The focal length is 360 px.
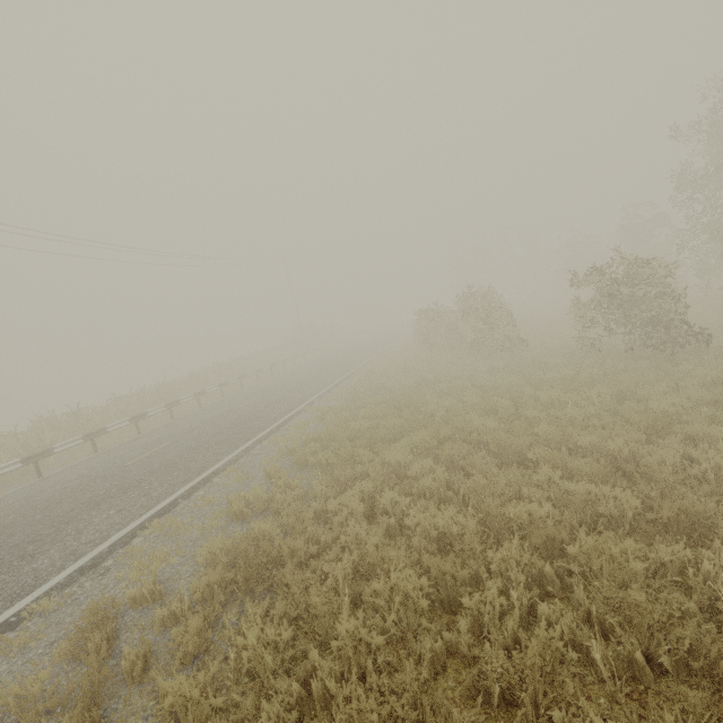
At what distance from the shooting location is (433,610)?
4.28 meters

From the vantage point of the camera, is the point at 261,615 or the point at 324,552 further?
the point at 324,552

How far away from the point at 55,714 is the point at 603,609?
5.34 m

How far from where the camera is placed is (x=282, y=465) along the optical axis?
9242mm

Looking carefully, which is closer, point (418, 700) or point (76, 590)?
point (418, 700)

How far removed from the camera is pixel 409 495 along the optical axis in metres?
6.42

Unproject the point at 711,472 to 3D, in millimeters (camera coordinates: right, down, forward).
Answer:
(5059, 1610, 5230)

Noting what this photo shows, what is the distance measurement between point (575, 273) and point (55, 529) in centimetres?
1655

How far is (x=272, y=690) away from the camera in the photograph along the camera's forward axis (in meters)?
3.34

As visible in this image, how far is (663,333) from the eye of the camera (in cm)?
1105

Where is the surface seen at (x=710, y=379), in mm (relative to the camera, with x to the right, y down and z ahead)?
(8481, 426, 8797)

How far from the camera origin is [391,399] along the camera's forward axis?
12594 mm

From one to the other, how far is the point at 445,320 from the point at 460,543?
17.2 metres

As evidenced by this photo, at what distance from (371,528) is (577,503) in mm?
3030

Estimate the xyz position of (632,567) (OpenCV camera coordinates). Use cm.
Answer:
(279, 212, 372)

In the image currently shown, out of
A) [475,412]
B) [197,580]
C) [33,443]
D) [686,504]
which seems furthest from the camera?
[33,443]

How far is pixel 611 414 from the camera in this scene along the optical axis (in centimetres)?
798

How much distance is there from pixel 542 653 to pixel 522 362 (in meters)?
12.6

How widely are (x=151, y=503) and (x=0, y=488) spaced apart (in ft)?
29.3

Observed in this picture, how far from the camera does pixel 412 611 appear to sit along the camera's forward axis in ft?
12.9

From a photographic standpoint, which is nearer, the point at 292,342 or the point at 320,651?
the point at 320,651

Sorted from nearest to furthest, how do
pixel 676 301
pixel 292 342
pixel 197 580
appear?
pixel 197 580
pixel 676 301
pixel 292 342
